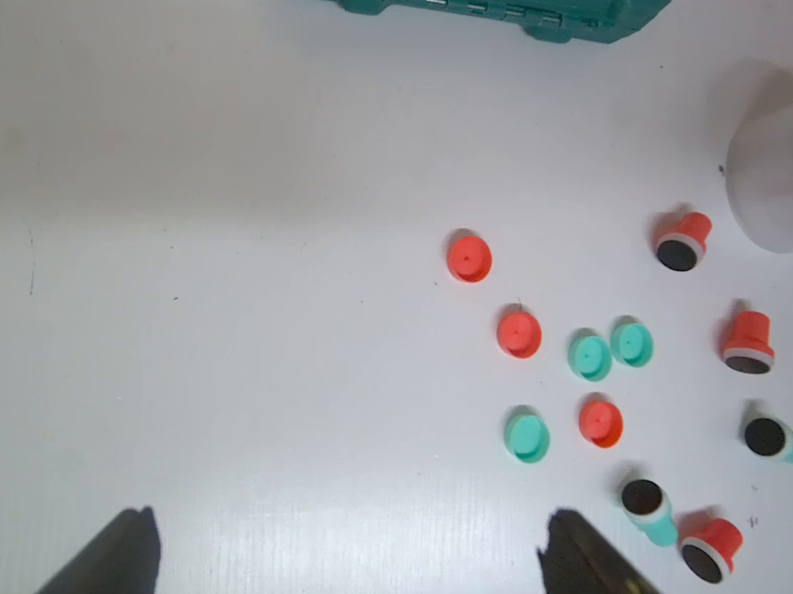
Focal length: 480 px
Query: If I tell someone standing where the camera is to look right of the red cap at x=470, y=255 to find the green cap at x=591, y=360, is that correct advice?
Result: Yes.
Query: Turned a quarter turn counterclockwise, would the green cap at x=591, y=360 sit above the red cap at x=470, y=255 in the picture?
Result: Yes.
